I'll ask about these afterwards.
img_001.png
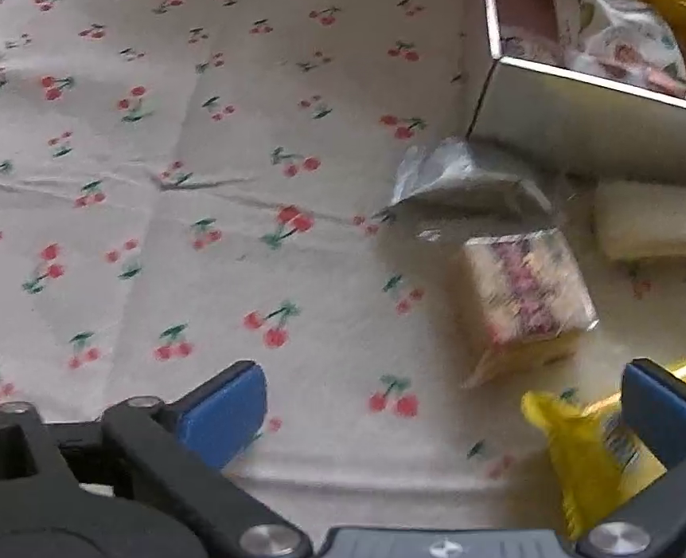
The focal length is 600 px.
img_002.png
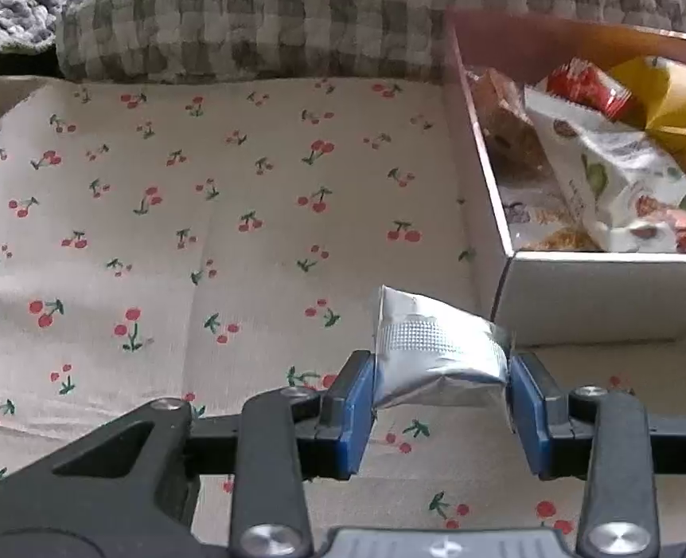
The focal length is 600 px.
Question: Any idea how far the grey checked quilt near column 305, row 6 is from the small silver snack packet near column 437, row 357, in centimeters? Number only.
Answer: 24.5

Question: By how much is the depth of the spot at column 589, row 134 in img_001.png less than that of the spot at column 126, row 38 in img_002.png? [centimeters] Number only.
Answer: 12.5

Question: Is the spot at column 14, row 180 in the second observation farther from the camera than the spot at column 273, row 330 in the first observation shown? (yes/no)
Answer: Yes

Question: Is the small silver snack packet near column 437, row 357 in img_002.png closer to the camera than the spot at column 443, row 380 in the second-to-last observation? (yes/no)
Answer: Yes

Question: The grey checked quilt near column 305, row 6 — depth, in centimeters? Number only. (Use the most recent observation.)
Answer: 31.2

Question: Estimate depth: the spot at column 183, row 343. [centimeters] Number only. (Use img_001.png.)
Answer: 17.3

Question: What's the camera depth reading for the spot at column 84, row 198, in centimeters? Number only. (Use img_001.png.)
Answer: 19.8

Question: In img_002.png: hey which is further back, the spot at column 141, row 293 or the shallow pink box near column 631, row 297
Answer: spot at column 141, row 293

